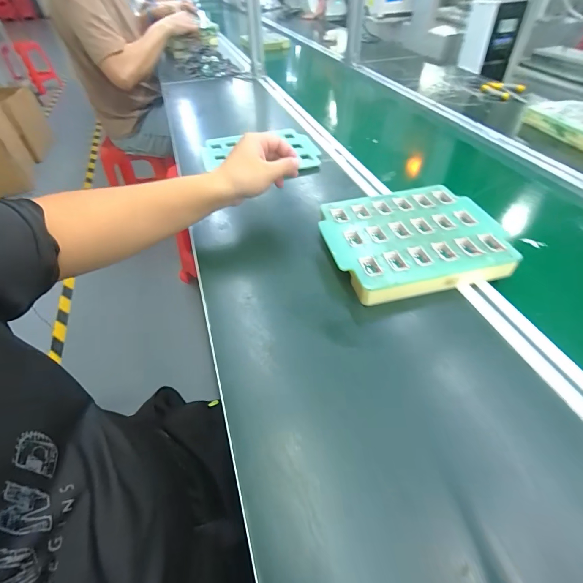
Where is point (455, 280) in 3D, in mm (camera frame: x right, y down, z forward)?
(193, -13, 379)

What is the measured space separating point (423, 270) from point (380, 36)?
158.0 cm

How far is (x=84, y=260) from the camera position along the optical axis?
392mm

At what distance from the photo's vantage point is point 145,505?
0.260m

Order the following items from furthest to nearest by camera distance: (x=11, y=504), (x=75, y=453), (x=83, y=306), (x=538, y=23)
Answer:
(x=538, y=23), (x=83, y=306), (x=75, y=453), (x=11, y=504)

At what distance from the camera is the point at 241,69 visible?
1.117m

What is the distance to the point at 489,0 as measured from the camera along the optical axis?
92.3 cm

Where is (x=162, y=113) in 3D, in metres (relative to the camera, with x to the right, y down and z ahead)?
(-0.547, -0.754, 1.355)

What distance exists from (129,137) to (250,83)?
0.626 metres

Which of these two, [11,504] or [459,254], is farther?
[459,254]

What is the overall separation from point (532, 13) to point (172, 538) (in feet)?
4.719

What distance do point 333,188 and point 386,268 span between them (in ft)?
0.862

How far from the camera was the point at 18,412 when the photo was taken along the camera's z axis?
0.676 feet

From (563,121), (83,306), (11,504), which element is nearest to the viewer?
(11,504)

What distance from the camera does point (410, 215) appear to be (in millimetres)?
448

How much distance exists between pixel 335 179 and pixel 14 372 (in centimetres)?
53.0

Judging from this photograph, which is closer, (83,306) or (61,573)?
(61,573)

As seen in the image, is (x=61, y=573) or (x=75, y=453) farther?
(x=75, y=453)

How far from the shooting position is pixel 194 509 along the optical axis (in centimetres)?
31.5

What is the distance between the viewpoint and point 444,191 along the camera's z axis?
481 mm

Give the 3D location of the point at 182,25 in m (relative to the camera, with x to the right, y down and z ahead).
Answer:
(-0.394, -0.959, 1.158)

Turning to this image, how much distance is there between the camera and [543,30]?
130.0 cm

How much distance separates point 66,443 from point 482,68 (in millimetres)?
1389
